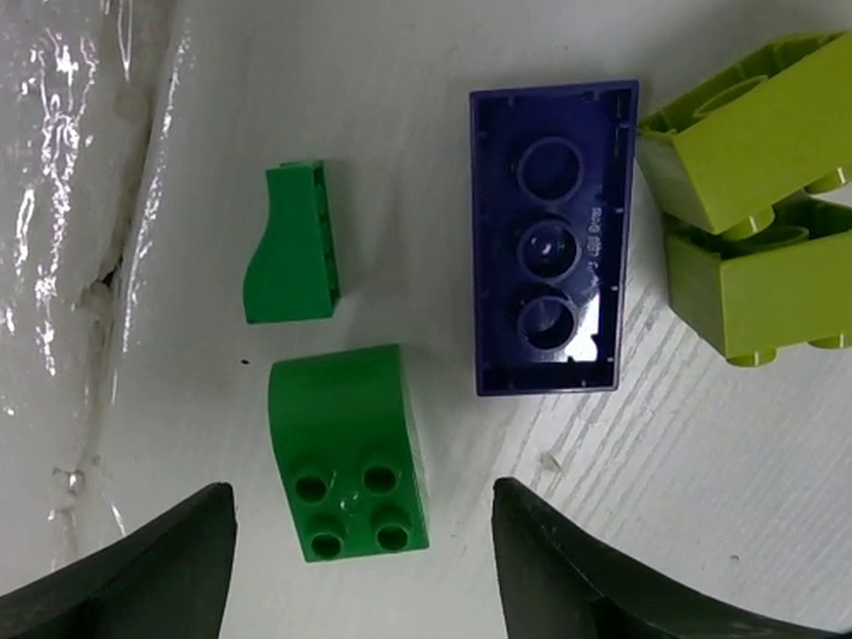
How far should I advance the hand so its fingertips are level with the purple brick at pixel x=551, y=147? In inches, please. 1.7 in
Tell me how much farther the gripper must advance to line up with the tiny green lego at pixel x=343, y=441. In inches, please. 0.4 in
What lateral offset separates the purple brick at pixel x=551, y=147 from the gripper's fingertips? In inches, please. right by 1.5 in
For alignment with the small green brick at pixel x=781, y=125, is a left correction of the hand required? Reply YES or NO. NO
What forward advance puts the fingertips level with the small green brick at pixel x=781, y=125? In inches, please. 1.0 in
